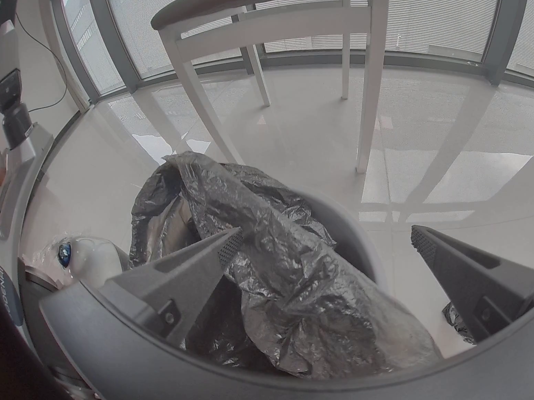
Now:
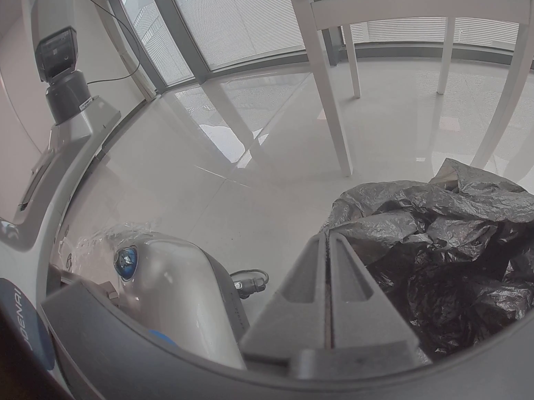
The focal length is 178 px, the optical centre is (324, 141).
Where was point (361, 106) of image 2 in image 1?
[270, 113]
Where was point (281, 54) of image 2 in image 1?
[209, 62]
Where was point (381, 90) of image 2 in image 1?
[291, 97]
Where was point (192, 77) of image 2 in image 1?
[123, 86]
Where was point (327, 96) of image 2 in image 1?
[204, 113]
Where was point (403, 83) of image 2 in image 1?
[313, 90]
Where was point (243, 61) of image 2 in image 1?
[173, 68]
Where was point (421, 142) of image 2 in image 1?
[317, 145]
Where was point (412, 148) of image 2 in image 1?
[307, 151]
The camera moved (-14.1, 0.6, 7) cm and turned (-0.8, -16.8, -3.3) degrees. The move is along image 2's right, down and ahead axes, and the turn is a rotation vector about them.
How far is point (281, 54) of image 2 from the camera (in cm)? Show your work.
Same point in image 1: (209, 62)
Lens distortion: too large to triangulate
Estimated depth ≈ 118.9 cm
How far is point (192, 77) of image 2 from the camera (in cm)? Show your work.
Same point in image 1: (123, 86)
Lens distortion: too large to triangulate
Estimated depth ≈ 165.4 cm
